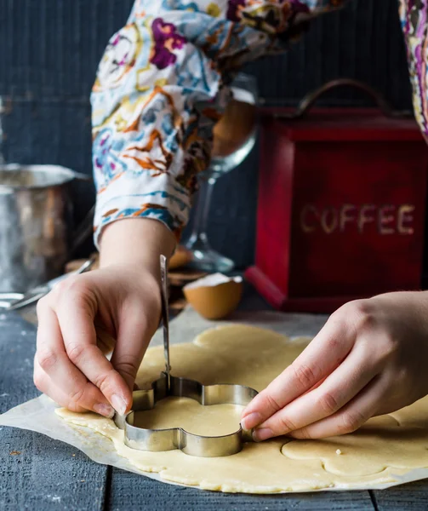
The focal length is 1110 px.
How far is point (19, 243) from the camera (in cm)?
102.7
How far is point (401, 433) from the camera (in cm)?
73.5
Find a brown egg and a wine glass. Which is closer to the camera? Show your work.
Brown egg: pixel (214, 295), depth ≈ 94.5 cm
Wine glass: pixel (221, 163), depth ≈ 106.6 cm
Comparison: 94.5 < 106.6
Closer to the camera: brown egg
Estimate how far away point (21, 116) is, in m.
1.148
